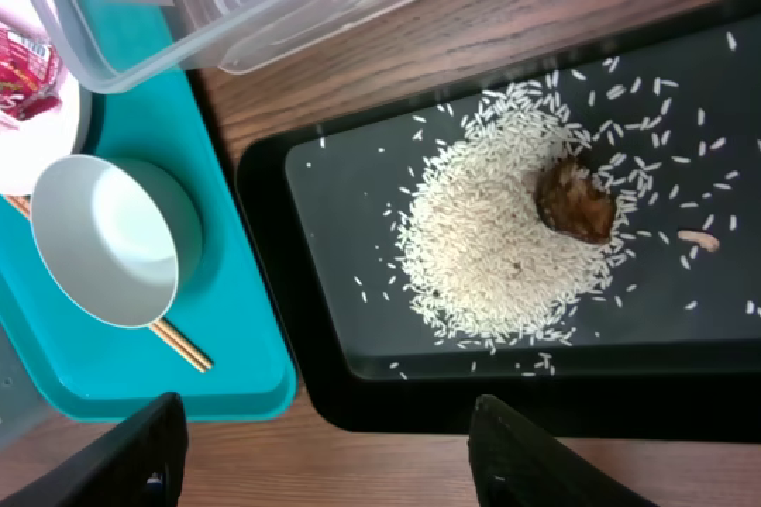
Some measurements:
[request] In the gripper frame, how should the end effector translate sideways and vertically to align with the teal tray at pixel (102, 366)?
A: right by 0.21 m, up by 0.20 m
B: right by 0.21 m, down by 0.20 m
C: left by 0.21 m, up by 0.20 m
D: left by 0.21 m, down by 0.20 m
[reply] D
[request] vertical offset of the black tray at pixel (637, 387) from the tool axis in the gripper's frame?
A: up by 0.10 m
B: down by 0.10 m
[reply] B
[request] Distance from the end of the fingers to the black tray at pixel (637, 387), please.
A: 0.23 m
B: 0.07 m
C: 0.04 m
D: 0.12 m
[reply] A
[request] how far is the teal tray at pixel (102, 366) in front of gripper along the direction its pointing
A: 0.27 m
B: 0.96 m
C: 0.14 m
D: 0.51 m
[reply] A
